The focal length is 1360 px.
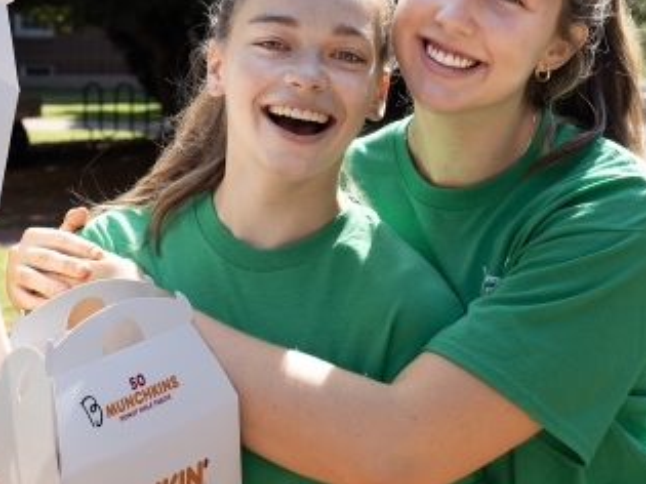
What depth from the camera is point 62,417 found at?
147 centimetres

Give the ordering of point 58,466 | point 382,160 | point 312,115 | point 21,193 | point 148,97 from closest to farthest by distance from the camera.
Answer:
point 58,466
point 312,115
point 382,160
point 21,193
point 148,97

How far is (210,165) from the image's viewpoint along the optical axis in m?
2.06

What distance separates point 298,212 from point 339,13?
279 mm

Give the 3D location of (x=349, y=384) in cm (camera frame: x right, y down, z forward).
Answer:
(3, 17, 167)

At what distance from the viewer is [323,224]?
1911 millimetres

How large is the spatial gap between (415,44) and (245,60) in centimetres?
26

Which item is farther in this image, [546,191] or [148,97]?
[148,97]

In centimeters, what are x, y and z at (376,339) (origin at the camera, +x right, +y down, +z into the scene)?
(7, 13, 177)

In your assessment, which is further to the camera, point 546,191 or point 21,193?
point 21,193

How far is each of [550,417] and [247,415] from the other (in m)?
0.38

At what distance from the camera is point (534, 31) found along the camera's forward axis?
1.93 meters

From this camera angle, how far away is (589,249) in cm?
176

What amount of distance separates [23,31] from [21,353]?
4386 centimetres

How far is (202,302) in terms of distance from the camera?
188 centimetres

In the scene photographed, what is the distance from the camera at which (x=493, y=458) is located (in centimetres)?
172

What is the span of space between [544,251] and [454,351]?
0.20 metres

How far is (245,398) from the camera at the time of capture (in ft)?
5.41

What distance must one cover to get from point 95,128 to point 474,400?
82.2ft

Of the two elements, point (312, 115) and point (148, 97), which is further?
point (148, 97)

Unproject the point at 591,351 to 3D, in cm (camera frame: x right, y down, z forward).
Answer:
(34, 14, 174)

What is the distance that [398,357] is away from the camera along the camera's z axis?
177 cm

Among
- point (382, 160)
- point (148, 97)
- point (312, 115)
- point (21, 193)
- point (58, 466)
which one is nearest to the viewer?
point (58, 466)
